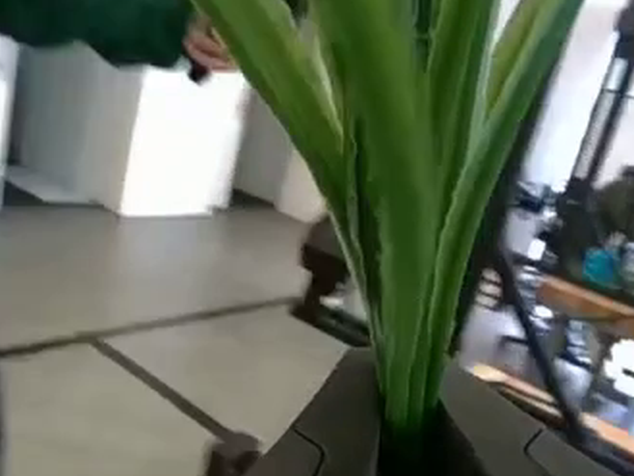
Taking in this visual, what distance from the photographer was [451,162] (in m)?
0.083

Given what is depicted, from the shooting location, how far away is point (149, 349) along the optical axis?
2.745m

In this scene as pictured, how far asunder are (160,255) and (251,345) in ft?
3.825

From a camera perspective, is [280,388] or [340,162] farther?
[280,388]

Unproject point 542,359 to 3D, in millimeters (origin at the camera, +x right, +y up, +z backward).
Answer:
(329, -177, -892)

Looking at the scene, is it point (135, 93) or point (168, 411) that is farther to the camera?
point (135, 93)

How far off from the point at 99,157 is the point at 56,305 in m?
1.795

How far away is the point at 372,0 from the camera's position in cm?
7.4

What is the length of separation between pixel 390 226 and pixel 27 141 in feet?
16.591

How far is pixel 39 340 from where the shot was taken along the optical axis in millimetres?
2582

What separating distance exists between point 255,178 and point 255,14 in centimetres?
545.3

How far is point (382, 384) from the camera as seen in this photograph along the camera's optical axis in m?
0.086

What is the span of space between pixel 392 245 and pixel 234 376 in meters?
2.700

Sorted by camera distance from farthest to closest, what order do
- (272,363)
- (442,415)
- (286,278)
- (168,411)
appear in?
(286,278) > (272,363) > (168,411) > (442,415)

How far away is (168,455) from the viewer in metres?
2.051

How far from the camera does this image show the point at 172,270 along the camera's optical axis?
12.159 feet

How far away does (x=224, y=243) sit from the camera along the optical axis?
4455mm

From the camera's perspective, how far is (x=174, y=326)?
118.91 inches

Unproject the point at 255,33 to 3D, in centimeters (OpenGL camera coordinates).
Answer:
(-0.8, 2.6, -8.4)

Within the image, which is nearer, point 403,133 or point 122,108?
point 403,133

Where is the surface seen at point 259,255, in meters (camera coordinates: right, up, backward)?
(-0.395, -0.126, -4.399)

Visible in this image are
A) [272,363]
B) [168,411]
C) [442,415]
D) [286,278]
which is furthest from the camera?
[286,278]

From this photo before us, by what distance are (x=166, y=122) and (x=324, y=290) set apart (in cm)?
372.1
